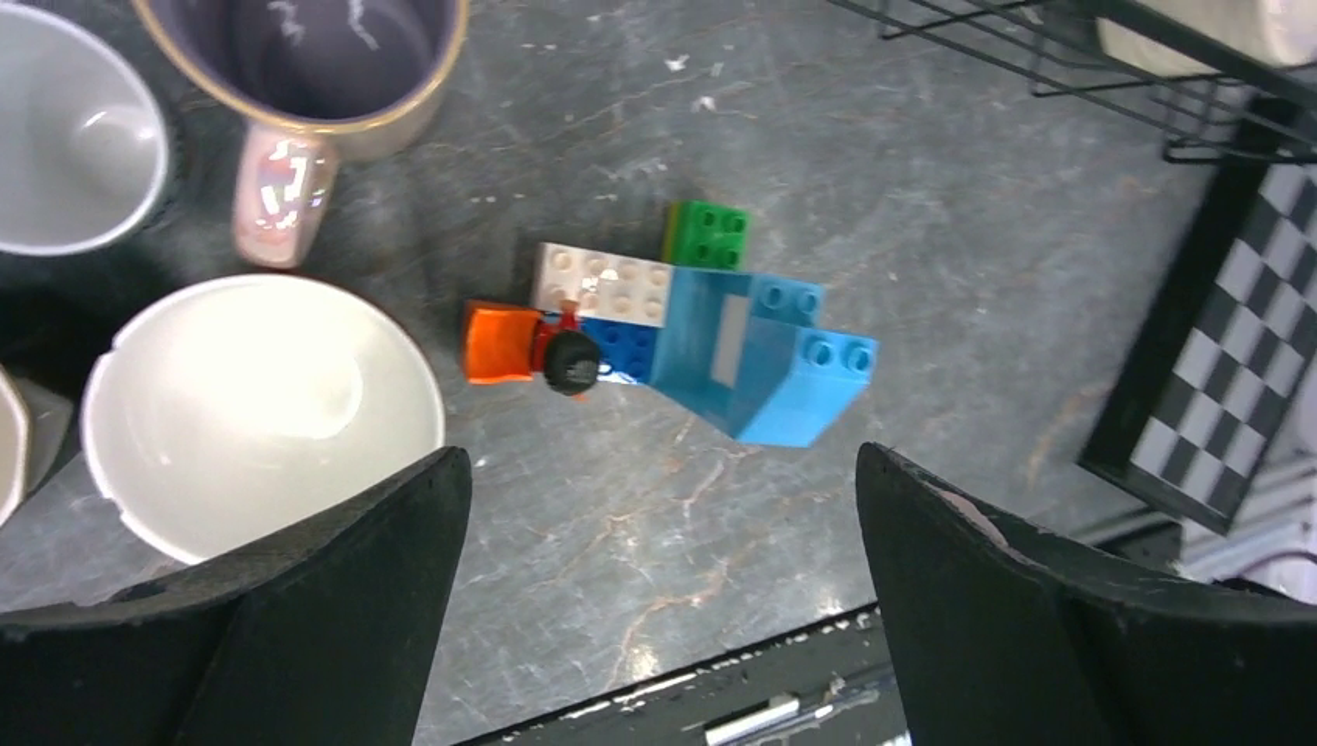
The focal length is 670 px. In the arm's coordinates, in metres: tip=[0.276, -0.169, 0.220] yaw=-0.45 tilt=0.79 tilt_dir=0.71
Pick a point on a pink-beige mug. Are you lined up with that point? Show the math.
Pink-beige mug: at (326, 69)
Spot straight below the gripper: (530, 362)
Offset right in the picture ≈ -0.073 m
Offset up in the picture ≈ 0.125 m
Picture right, in the arm's axes = (cos(yaw), sin(yaw)) = (cos(-0.45), sin(-0.45)) = (0.900, -0.435)
Picture up, in the arm's axes = (-sin(yaw), cos(yaw)) = (0.435, 0.900)
Move = offset right · picture right + offset up · picture up = -0.073 · (0.900, -0.435) + 0.125 · (0.435, 0.900) = (-0.011, 0.144) m
Target = tip + move = (0.276, -0.169) + (-0.011, 0.144) = (0.265, -0.025) m
Length of the move = √((-0.011)² + 0.144²) = 0.144 m
Lined up (within 0.02 m)? 0.144 ≥ 0.02, so no
